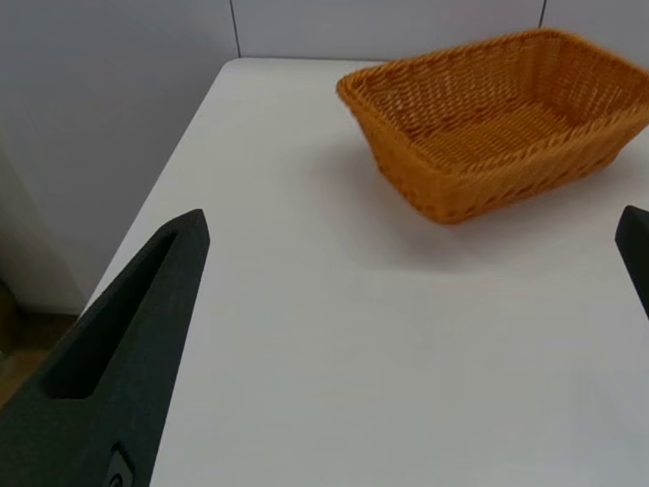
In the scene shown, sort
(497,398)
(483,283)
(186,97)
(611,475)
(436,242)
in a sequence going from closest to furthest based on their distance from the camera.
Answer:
(611,475) → (497,398) → (483,283) → (436,242) → (186,97)

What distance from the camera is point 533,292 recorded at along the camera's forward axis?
0.430m

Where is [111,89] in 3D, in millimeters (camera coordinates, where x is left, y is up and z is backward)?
(304, 223, -822)

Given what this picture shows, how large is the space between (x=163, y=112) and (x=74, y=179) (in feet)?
0.740

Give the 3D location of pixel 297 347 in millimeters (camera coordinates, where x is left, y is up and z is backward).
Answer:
(19, -77, -406)

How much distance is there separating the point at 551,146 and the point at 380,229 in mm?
164

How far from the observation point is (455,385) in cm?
37.3

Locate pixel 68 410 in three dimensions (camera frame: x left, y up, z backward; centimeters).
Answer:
(3.3, -2.2, -7.4)

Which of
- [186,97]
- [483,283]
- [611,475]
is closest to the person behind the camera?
[611,475]

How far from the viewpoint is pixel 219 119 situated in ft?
2.113

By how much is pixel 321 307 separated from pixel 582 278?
22.0cm

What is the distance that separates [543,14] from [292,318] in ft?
1.723

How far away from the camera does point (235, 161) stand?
1.911ft

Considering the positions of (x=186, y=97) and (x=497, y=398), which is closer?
(x=497, y=398)

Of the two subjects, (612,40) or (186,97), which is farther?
(186,97)

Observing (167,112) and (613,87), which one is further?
(167,112)

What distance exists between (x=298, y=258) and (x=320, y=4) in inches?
15.38

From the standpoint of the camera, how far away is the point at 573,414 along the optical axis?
351 millimetres

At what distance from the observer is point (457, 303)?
427mm

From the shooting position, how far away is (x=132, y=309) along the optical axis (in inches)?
3.75

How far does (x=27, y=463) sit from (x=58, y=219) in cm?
105.9

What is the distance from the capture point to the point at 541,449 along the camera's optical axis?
33.5 centimetres

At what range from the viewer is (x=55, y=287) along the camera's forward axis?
123.6 centimetres
